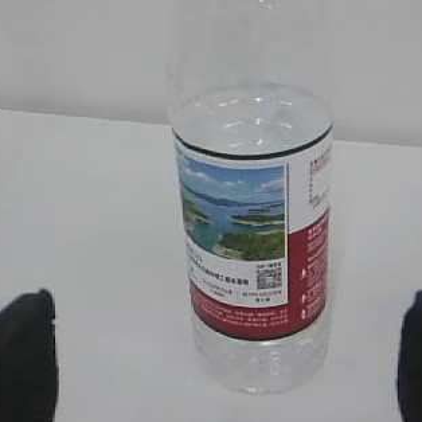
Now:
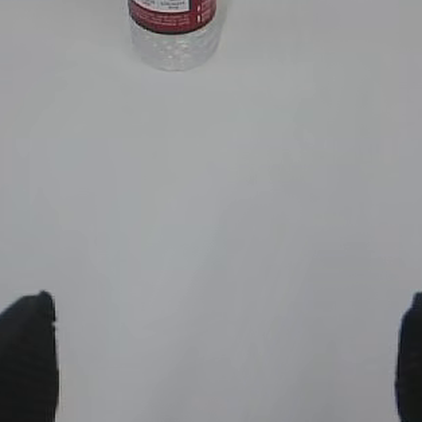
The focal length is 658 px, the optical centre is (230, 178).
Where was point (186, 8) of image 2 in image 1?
[283, 300]
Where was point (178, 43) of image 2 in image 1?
[268, 352]
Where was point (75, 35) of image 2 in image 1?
[112, 334]
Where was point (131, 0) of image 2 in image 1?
[195, 288]
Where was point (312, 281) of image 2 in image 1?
out of view
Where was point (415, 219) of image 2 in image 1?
out of view
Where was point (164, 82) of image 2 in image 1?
[246, 416]
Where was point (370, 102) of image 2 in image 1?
out of view
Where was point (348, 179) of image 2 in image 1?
out of view
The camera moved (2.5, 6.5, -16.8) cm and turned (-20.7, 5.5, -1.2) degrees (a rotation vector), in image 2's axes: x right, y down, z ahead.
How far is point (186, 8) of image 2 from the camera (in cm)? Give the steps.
In image 1: (283, 300)
Lens distortion: small
Corrected for the turn = (283, 300) rotated by (20.7, -5.5, 1.2) degrees = (219, 60)
Disparity in y = 60 - 8 = 52 px
Pixels from centre = 60 - 178 = -118 px
Depth = (focal length * move down - pixels from centre * move ahead) / disparity = (658 * 6.5 - (-118) * (-16.8)) / 52 = (4277 - 1982.4) / 52 = 2294.6 / 52 = 44.1 cm
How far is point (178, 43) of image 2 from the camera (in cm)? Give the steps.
In image 1: (268, 352)
Lens distortion: small
Corrected for the turn = (268, 352) rotated by (20.7, -5.5, 1.2) degrees = (203, 110)
Disparity in y = 110 - 43 = 67 px
Pixels from centre = 110 - 178 = -68 px
Depth = (focal length * move down - pixels from centre * move ahead) / disparity = (658 * 6.5 - (-68) * (-16.8)) / 67 = (4277 - 1142.4) / 67 = 3134.6 / 67 = 46.8 cm
